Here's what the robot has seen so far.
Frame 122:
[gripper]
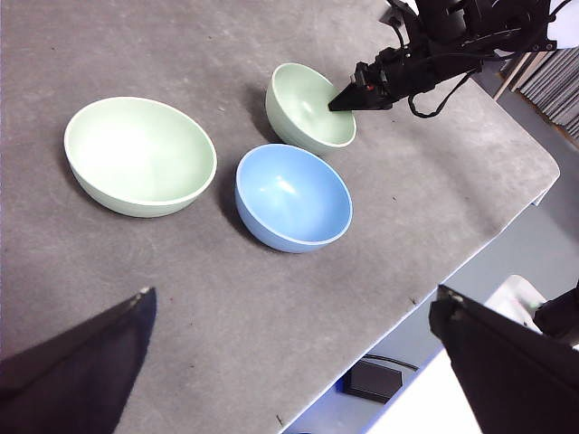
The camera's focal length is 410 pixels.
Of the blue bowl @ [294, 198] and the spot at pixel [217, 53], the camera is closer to the blue bowl @ [294, 198].
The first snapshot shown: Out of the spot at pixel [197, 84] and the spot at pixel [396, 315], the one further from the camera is the spot at pixel [197, 84].
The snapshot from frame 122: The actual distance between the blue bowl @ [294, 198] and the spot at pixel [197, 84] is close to 22.0cm.
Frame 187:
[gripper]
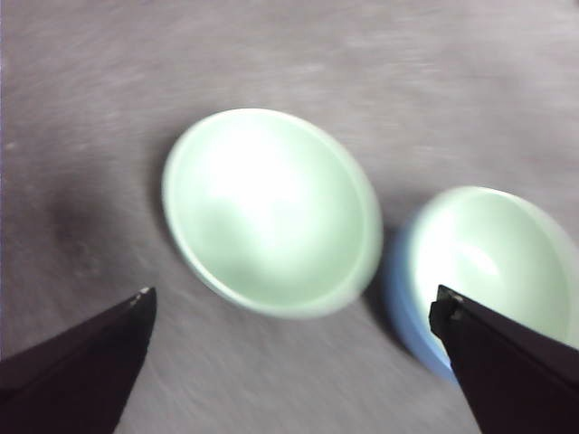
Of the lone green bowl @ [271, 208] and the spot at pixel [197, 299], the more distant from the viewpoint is the lone green bowl @ [271, 208].
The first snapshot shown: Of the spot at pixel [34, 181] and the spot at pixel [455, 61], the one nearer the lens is the spot at pixel [34, 181].
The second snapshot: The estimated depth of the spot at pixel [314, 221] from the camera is 30.8cm.
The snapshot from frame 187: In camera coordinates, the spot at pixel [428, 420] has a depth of 29.7cm.
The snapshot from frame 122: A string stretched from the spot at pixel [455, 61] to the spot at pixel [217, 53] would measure 34.6cm.
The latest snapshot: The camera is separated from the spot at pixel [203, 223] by 27.8cm.
